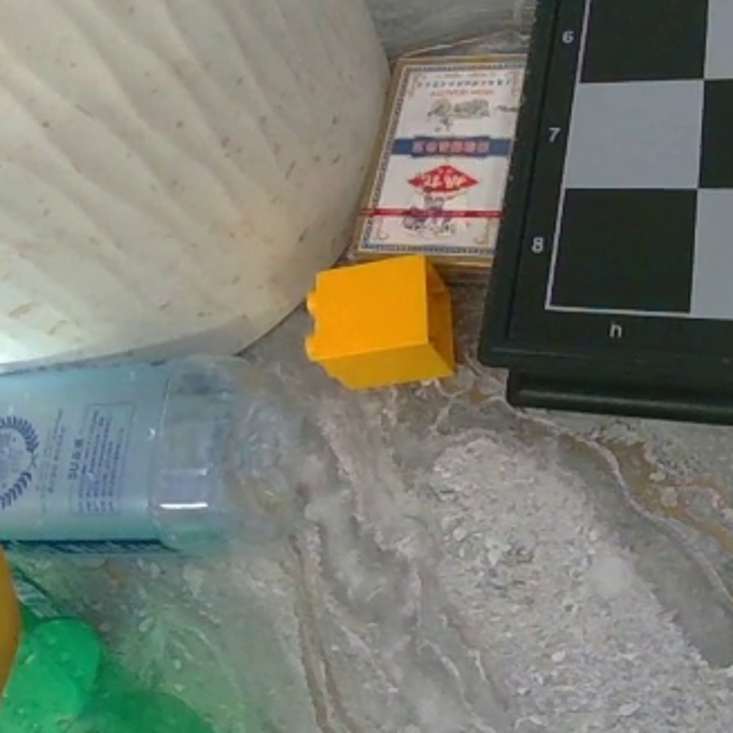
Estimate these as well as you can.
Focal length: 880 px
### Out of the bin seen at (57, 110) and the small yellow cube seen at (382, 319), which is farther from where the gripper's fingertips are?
small yellow cube

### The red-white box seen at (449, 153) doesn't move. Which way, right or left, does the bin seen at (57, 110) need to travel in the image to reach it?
right

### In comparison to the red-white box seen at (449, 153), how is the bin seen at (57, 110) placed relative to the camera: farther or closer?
closer

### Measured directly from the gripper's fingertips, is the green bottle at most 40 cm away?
Yes

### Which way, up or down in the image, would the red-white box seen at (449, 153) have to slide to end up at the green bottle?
down

